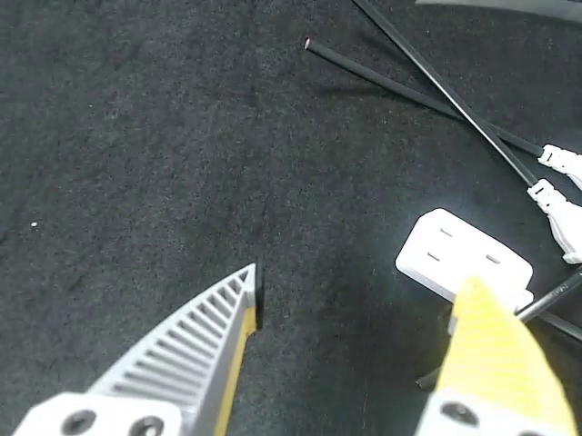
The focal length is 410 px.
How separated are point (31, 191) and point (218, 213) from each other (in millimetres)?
88

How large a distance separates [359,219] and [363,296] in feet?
0.117

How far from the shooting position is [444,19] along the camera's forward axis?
0.219 m

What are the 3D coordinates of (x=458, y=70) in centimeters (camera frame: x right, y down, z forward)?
(9.1, -7.3, 21.3)

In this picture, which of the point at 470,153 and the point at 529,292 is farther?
the point at 470,153

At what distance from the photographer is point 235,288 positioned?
4.73 inches

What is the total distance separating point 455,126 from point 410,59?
0.137 ft

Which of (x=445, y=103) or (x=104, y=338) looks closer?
(x=104, y=338)

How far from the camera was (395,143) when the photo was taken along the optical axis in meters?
0.203

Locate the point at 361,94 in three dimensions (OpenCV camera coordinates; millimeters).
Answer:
(40, -60, 208)

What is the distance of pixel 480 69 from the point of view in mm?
213

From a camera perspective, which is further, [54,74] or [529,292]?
[54,74]

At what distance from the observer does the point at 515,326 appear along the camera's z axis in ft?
0.301

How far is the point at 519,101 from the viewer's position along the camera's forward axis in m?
0.210

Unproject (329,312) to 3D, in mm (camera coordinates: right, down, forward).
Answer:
(22, 44, 185)

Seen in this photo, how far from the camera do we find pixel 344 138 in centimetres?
20.3

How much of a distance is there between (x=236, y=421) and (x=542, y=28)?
248 mm

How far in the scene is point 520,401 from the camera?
0.238 feet

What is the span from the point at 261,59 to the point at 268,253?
99 mm

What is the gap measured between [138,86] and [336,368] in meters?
0.163

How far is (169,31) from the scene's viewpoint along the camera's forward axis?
0.214 meters
